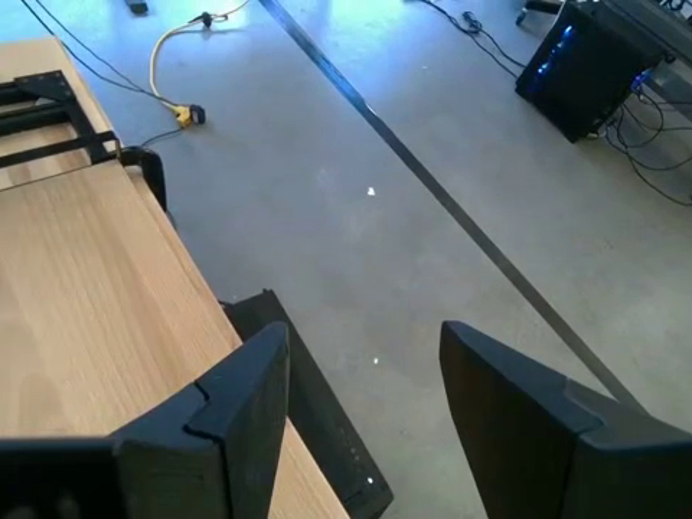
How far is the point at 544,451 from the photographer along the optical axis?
6.6cm

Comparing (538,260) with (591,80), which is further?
(591,80)

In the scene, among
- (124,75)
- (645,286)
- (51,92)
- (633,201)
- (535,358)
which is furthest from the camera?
(633,201)

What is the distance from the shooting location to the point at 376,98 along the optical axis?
2271 millimetres

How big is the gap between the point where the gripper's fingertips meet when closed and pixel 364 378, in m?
1.410

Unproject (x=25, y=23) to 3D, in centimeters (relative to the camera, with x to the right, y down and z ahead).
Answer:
(-134.6, -98.9, 188.9)

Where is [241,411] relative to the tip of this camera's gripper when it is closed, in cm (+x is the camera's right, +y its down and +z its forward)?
(-2.1, 0.3, -4.5)

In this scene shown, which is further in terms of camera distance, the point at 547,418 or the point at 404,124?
the point at 404,124

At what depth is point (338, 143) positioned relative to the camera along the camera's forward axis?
2.028 metres

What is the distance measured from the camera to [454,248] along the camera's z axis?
6.160 feet

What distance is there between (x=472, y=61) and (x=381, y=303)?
176.5 centimetres

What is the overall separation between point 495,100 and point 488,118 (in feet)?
0.617

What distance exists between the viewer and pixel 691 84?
2595mm

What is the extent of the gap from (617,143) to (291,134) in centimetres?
185.7

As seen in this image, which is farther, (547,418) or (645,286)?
(645,286)

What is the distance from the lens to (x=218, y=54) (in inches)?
84.03

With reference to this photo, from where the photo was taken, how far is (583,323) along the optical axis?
184.6 centimetres

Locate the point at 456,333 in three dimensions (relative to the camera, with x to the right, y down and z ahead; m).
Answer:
(0.022, 0.015, 0.096)

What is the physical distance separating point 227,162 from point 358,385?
983 millimetres

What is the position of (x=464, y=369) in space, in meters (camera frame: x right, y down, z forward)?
(0.023, 0.021, 0.092)

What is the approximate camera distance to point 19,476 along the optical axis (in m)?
0.034

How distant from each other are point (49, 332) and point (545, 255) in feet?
6.472

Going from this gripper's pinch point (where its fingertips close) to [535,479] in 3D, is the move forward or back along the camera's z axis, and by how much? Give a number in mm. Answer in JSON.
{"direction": "back", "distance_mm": 41}

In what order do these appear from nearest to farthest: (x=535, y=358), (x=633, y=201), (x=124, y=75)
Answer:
(x=535, y=358), (x=124, y=75), (x=633, y=201)

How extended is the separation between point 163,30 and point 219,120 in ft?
2.026

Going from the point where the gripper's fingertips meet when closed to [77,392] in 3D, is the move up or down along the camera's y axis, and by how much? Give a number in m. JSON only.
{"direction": "down", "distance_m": 0.072}

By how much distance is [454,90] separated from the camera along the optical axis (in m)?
2.485
